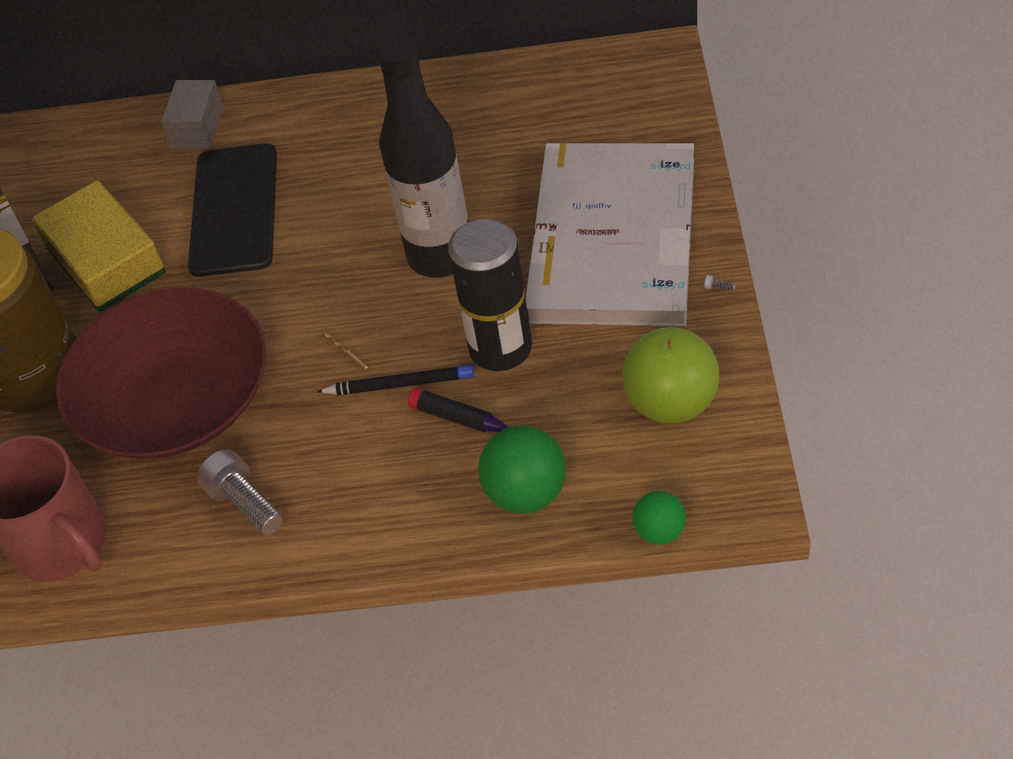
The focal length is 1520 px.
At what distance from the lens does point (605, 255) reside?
1.291m

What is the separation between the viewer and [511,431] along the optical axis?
3.731 ft

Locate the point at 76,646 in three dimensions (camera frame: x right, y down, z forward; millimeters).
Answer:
(-567, 352, 2001)

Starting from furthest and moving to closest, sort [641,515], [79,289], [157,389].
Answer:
1. [79,289]
2. [157,389]
3. [641,515]

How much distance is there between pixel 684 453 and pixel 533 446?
0.435 feet

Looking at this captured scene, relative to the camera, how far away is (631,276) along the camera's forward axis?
1.274m

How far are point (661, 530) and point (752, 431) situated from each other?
13.3cm

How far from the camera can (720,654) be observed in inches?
74.60

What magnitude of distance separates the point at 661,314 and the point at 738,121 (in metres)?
1.288

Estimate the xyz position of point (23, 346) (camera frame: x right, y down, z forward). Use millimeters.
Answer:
(-387, -27, 1216)

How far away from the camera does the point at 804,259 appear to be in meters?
2.271

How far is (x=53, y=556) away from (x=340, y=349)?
29.0 centimetres

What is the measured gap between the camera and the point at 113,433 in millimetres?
1240

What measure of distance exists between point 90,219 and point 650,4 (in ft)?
1.981

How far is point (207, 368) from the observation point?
1283 mm

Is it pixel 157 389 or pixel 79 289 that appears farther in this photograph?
pixel 79 289

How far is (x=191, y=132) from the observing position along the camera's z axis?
1.440 m

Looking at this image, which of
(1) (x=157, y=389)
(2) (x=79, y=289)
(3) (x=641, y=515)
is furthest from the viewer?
(2) (x=79, y=289)

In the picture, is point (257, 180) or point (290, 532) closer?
point (290, 532)

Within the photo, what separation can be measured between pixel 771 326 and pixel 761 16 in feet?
2.259

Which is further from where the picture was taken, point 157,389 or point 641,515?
point 157,389

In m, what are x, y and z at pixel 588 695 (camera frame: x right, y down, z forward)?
(0.102, 0.391, 1.881)

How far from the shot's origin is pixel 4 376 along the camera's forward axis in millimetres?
1233
